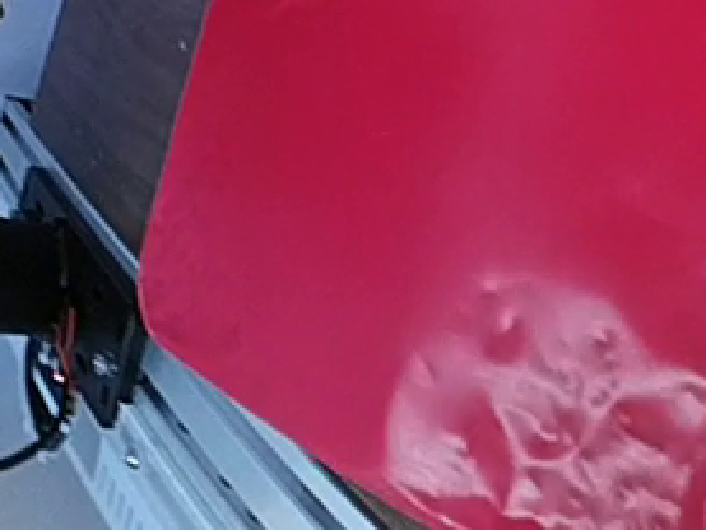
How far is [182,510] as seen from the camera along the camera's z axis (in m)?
0.360

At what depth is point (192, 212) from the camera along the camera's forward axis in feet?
0.746

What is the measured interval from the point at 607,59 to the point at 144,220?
31.5 centimetres

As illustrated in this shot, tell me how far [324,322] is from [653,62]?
0.286 feet

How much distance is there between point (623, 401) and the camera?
0.405 ft

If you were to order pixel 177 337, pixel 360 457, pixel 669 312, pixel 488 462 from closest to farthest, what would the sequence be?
pixel 669 312, pixel 488 462, pixel 360 457, pixel 177 337

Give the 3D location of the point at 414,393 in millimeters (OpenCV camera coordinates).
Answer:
(11, 24, 157)

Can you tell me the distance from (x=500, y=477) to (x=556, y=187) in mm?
49

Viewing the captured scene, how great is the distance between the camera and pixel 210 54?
0.231 metres

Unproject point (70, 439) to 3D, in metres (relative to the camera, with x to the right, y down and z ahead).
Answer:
(-0.159, 0.098, 0.463)

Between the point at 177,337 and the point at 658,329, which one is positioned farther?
the point at 177,337

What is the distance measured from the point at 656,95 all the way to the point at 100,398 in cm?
35.5

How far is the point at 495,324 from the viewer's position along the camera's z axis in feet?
0.473

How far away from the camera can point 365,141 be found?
176 millimetres

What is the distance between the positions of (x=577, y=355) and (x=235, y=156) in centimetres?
11.3

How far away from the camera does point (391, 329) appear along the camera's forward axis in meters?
0.164

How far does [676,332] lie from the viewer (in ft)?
0.387

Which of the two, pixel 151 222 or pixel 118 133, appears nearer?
pixel 151 222

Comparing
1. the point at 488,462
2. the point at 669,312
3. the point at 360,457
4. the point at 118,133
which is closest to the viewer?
the point at 669,312

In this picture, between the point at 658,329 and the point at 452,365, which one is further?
the point at 452,365

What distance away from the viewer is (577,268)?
0.132 metres

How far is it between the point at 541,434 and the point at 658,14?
6.9 cm

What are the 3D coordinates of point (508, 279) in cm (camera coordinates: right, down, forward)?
(2.6, 0.2, 14.3)
